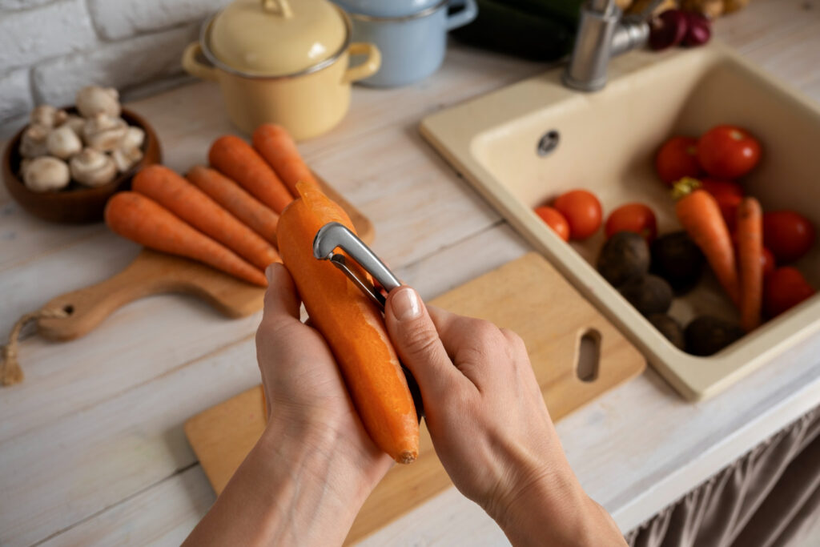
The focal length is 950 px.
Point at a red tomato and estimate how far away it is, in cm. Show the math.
Pixel: (728, 151)
Edge pixels: (697, 150), (759, 153)
Apparent size = sqrt((759 - 697)^2 + (153 - 150)^2) = 62 px
Physical size ≈ 6.7 cm
Distance from the camera = focal length * physical size / apparent size = 950 * 6.7 / 62 = 102.7 cm
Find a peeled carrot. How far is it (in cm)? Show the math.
Pixel: (349, 328)
Edge pixels: (298, 185), (411, 460)
Apparent size = sqrt((411 - 298)^2 + (460 - 185)^2) = 297 px
Physical size ≈ 19.5 cm
Distance from the camera = focal length * physical size / apparent size = 950 * 19.5 / 297 = 62.4 cm
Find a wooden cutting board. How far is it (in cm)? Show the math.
Pixel: (167, 280)
Edge pixels: (37, 325), (371, 227)
Apparent size = sqrt((371 - 37)^2 + (325 - 227)^2) = 348 px
Physical size ≈ 29.4 cm
Distance from the camera = focal length * physical size / apparent size = 950 * 29.4 / 348 = 80.3 cm
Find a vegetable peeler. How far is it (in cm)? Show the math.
Pixel: (369, 265)
Edge pixels: (331, 223), (423, 414)
Apparent size = sqrt((423 - 331)^2 + (414 - 223)^2) = 212 px
Physical size ≈ 13.5 cm
Distance from the camera = focal length * physical size / apparent size = 950 * 13.5 / 212 = 60.5 cm
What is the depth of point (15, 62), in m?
0.92
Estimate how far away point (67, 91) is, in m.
0.97
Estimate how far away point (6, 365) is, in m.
0.75
